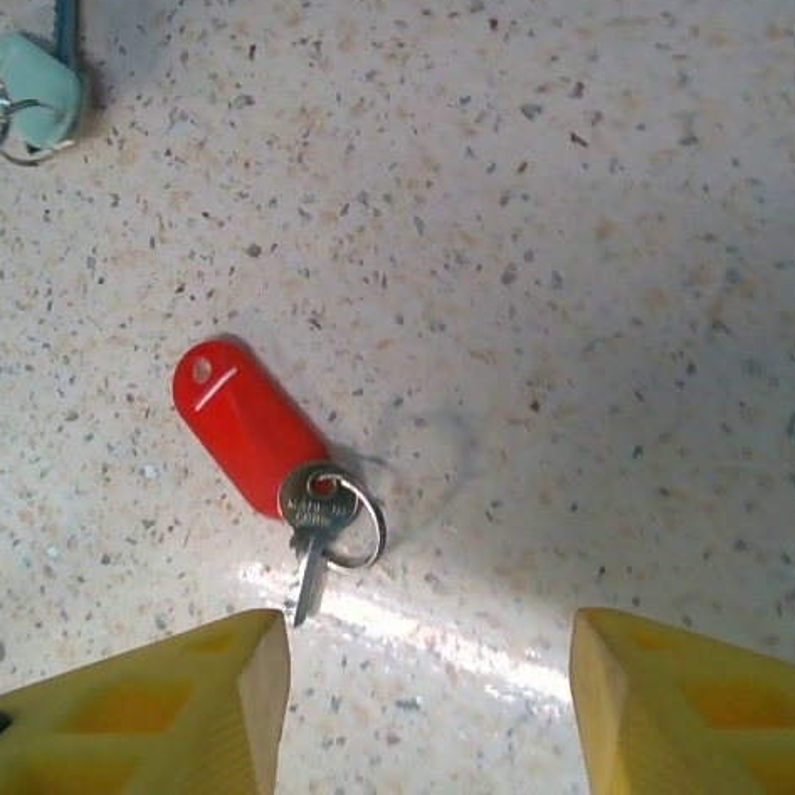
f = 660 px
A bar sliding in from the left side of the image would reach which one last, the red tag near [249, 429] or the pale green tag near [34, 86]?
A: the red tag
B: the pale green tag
A

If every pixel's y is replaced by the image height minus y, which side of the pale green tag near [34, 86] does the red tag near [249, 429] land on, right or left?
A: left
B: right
B

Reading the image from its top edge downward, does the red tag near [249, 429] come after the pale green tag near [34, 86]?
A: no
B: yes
B

